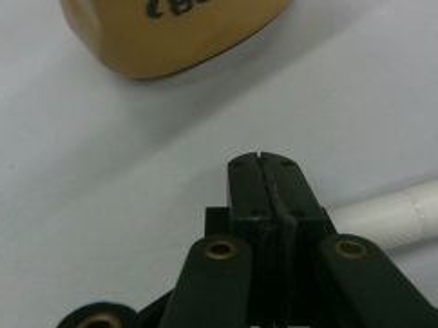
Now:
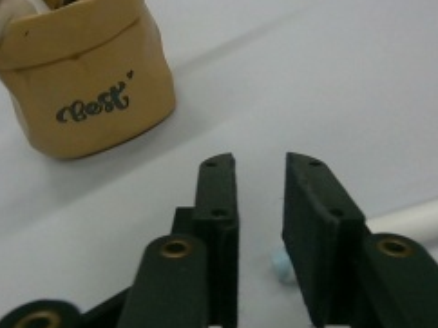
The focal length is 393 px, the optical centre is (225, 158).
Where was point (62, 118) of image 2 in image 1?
[155, 11]
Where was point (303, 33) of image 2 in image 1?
out of view
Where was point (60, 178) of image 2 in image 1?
[147, 107]
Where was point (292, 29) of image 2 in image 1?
out of view
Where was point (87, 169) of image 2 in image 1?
[184, 91]
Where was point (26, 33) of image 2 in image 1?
out of view
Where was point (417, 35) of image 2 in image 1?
out of view
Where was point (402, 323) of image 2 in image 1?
on the gripper
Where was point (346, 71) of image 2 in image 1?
out of view
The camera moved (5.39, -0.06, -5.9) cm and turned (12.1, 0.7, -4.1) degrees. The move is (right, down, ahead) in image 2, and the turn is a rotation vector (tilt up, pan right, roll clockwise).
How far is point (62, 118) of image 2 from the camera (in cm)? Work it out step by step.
Same point in image 1: (155, 11)
Lens distortion: small
With the camera's turn undone = (155, 11) rotated by (-12.1, -0.7, 4.1) degrees = (161, 95)
Shift in x = 161 − 62 = 99 px
Pixels from centre = 161 − 225 = -64 px
Depth = (focal length × move right − pixels from centre × move ahead) / shift = (393 × 5.39 − (-64) × (-5.9)) / 99 = (2118.27 − 377.6) / 99 = 1740.67 / 99 = 17.6 cm
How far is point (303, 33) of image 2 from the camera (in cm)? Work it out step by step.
Same point in image 1: out of view, so can't triangulate
Depth ≈ 23.4 cm
